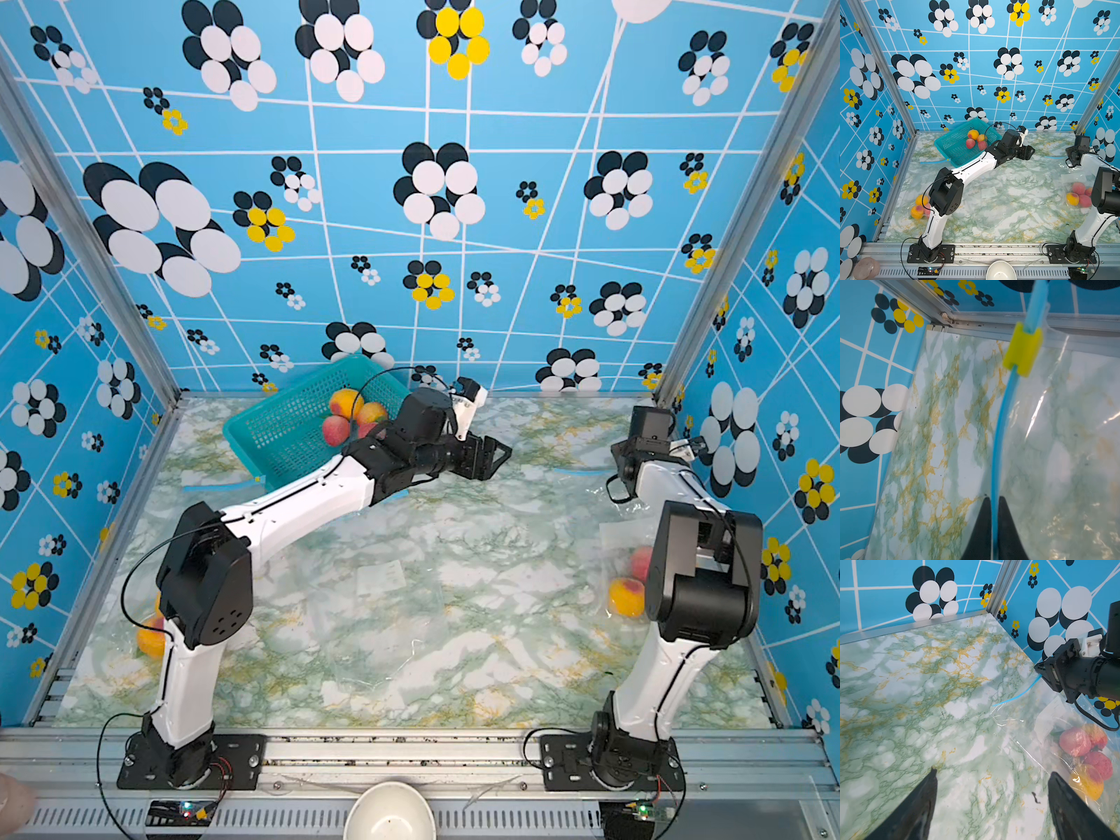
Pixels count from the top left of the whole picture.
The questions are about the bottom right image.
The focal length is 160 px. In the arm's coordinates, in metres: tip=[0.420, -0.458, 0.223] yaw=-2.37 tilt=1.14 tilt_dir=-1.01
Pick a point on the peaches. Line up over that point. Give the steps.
Peaches: at (1074, 741)
Spot straight below the gripper: (938, 800)
Gap right in the image ≈ 0.288 m
Gap up in the image ≈ 0.113 m
Image right, in the arm's axes = (cos(yaw), sin(yaw)) = (cos(-2.37), sin(-2.37)) = (-0.717, -0.697)
Image up, in the arm's axes = (-sin(yaw), cos(yaw)) = (0.697, -0.717)
Move = gap right · image right + gap up · image up = 0.288 · (-0.717, -0.697) + 0.113 · (0.697, -0.717) = (-0.128, -0.282) m
Target = tip + move = (0.420, -0.458) + (-0.128, -0.282) = (0.292, -0.740) m
Length of the move = √((-0.128)² + (-0.282)²) = 0.310 m
Lined up to begin with (within 0.02 m)? 0.310 ≥ 0.02, so no
